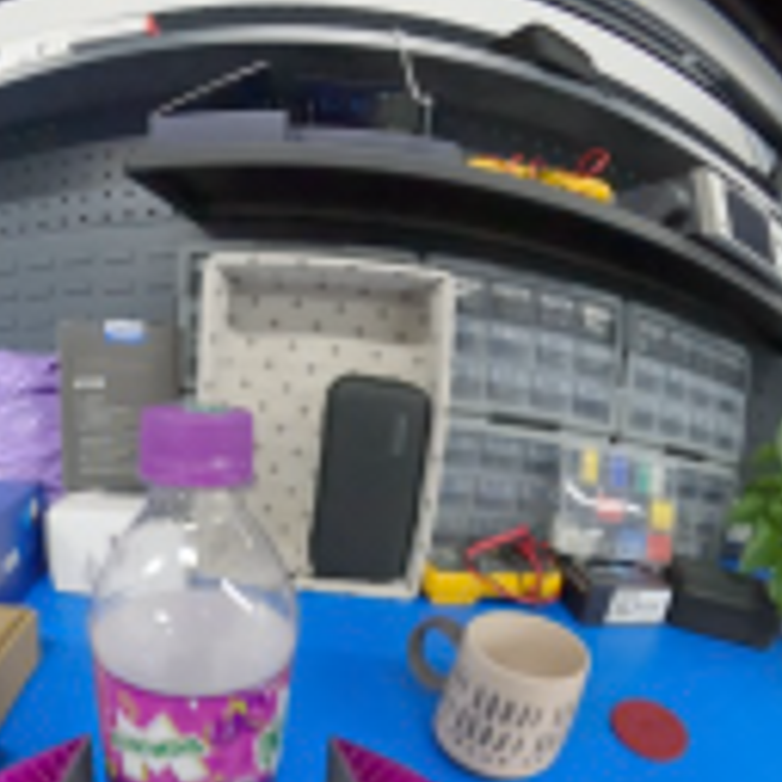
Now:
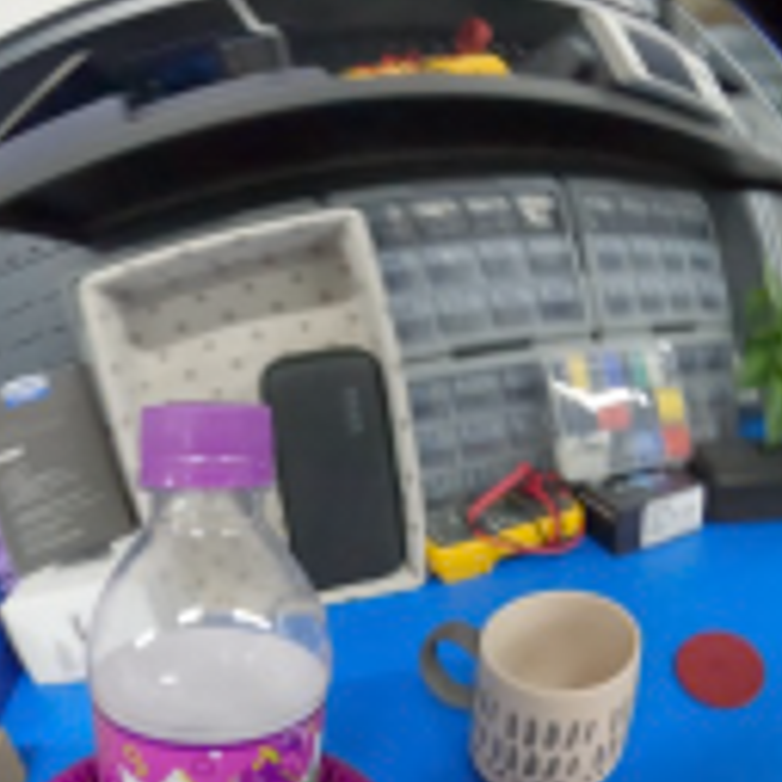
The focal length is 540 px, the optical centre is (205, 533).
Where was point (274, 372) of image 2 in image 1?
[341, 385]
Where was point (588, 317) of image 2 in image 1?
[611, 421]
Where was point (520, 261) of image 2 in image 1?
[569, 358]
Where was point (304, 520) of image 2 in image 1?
[331, 513]
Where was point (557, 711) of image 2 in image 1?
[517, 693]
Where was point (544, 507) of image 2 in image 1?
[531, 566]
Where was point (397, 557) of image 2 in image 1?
[397, 569]
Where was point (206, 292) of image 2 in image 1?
[303, 300]
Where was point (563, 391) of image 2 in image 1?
[573, 476]
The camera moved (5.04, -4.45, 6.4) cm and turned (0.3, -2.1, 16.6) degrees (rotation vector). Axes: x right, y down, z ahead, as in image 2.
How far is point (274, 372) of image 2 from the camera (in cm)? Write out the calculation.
Same point in image 1: (341, 385)
Lens distortion: too large to triangulate
Estimated depth ≈ 42.9 cm
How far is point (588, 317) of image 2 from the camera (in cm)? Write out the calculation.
Same point in image 1: (611, 421)
Lens distortion: too large to triangulate
Estimated depth ≈ 44.1 cm
